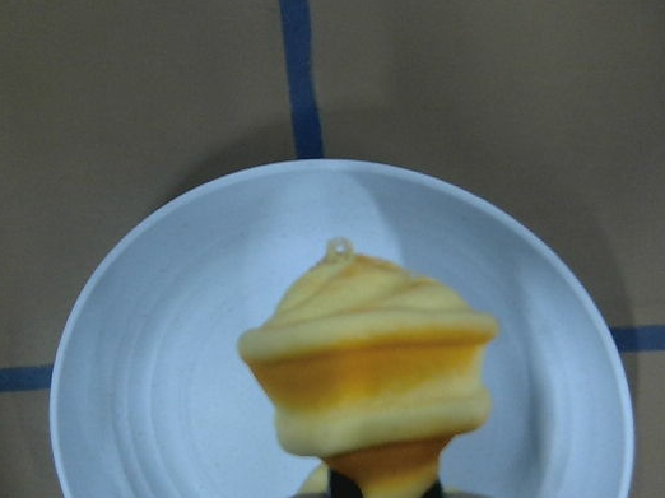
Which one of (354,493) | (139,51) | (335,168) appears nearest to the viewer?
(354,493)

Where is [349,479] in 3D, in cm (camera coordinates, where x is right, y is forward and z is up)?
(0.4, 13.0, -5.1)

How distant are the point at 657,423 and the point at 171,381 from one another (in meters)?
0.185

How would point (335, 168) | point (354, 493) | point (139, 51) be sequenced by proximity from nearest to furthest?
point (354, 493), point (335, 168), point (139, 51)

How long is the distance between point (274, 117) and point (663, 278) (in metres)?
0.149

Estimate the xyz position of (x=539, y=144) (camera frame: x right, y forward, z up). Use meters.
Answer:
(0.071, 0.205, 0.036)

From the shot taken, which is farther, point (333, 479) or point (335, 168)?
point (335, 168)

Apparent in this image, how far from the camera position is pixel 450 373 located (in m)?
0.129

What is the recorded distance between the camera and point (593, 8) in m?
0.195

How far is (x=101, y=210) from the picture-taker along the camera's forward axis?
224mm

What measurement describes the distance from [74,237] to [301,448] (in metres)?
0.142

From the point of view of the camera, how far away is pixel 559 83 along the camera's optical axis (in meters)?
0.201

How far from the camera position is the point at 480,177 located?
0.209 meters

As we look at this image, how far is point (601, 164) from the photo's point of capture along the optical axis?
205 millimetres

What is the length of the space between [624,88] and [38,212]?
0.215 meters

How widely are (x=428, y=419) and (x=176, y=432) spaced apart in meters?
0.138

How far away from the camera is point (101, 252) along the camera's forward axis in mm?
227

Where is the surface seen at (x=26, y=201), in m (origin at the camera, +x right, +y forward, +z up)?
(-0.116, 0.225, 0.018)

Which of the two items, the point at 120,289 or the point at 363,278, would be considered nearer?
the point at 363,278

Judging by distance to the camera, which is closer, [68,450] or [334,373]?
[334,373]

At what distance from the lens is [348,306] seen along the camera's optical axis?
0.429 ft

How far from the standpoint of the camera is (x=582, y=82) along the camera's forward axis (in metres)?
0.200

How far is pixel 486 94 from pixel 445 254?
0.056 m
